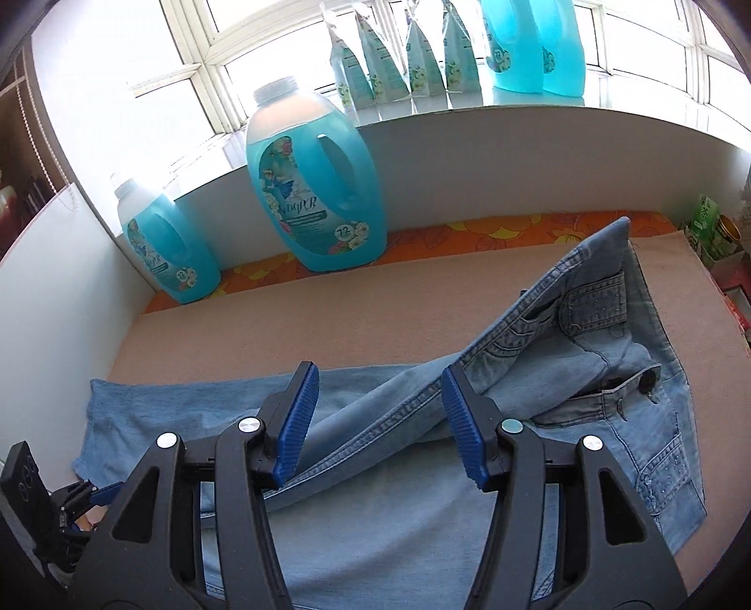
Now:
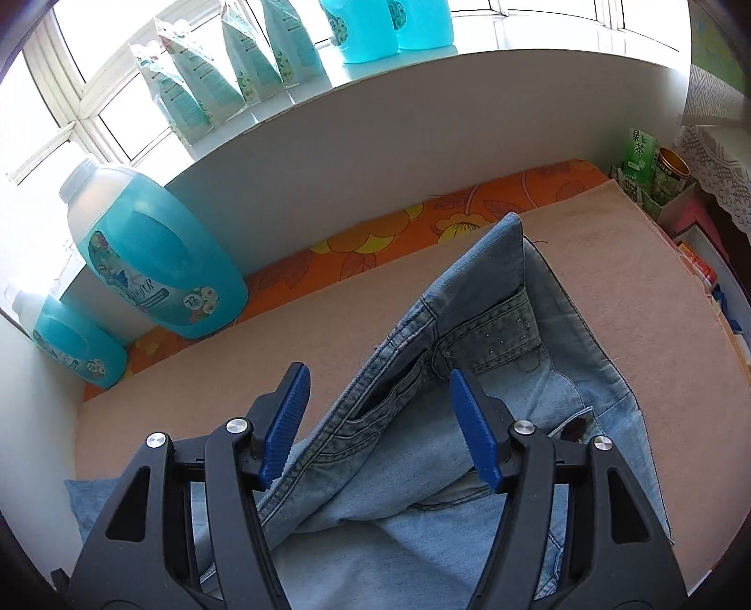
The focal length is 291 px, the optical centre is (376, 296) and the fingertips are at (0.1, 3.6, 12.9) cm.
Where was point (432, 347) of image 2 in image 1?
[563, 296]
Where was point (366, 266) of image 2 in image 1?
[498, 246]
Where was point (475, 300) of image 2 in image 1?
[596, 268]
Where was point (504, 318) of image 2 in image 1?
[608, 290]
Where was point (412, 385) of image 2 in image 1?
[547, 321]
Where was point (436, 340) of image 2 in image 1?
[566, 291]
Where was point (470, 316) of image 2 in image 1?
[589, 280]
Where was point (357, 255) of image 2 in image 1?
[490, 237]
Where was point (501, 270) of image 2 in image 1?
[614, 250]
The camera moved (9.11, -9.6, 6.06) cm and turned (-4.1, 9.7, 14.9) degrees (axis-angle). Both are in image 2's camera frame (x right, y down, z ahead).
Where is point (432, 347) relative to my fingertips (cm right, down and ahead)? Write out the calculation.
Same point in image 1: (563, 296)
Lens distortion: too large to triangulate
Estimated depth ≈ 19.8 cm
Right of the camera = (x − centre x) × depth ÷ focal length = (432 − 376) × 19.8 ÷ 291 = 3.8 cm
Down from the camera = (y − centre y) × depth ÷ focal length = (347 − 296) × 19.8 ÷ 291 = 3.5 cm
From the fingertips = (right, down, depth) − fingertips = (3.8, 3.5, 19.8) − (0.1, 3.6, 12.9) = (3.7, -0.1, 6.9) cm
Is that point where the fingertips would close? no
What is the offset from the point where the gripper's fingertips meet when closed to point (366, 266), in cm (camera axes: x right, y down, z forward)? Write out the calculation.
Same point in image 1: (498, 246)
Lens distortion: too large to triangulate
Estimated depth ≈ 33.6 cm
Right of the camera = (x − centre x) × depth ÷ focal length = (366 − 376) × 33.6 ÷ 291 = -1.2 cm
Down from the camera = (y − centre y) × depth ÷ focal length = (266 − 296) × 33.6 ÷ 291 = -3.5 cm
From the fingertips = (right, down, depth) − fingertips = (-1.2, -3.5, 33.6) − (0.1, 3.6, 12.9) = (-1.3, -7.1, 20.7) cm
Is that point where the fingertips would close? no
